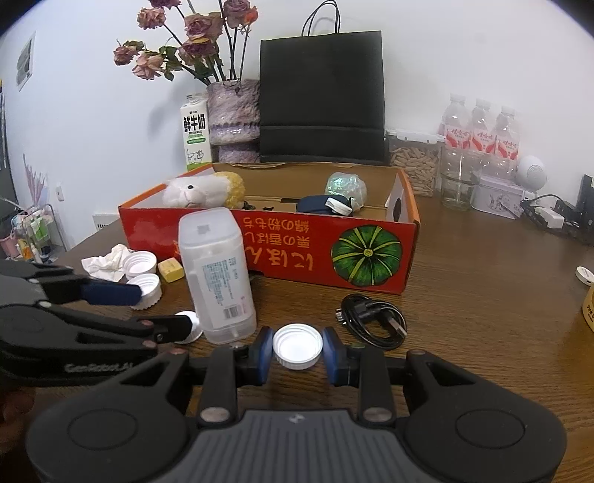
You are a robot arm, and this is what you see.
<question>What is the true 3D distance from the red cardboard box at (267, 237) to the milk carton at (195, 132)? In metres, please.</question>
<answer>About 0.512 m, straight-line.</answer>
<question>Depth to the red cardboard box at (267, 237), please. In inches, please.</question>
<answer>Around 9.5 in.</answer>
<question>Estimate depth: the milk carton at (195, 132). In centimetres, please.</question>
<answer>58.6 cm from the camera.</answer>
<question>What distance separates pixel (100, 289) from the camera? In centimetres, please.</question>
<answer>The depth is 15.8 cm.</answer>
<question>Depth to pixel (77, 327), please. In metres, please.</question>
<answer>I'd estimate 0.096 m.</answer>
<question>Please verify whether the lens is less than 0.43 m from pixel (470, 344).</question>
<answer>Yep</answer>
